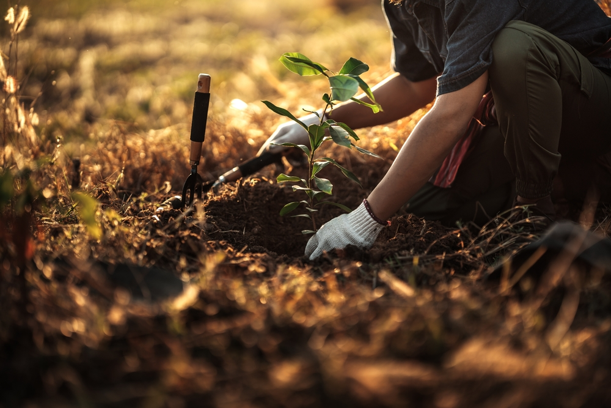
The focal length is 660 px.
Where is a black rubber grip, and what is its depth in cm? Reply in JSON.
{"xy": [200, 117], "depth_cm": 131.0}
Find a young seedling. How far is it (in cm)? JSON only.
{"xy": [324, 129], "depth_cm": 120.2}
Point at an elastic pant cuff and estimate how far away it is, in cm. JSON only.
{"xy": [533, 189], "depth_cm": 129.7}
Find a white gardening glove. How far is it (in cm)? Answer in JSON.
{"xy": [346, 232], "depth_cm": 121.6}
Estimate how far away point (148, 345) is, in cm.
87.5
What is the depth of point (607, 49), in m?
1.352
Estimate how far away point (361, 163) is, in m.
1.703
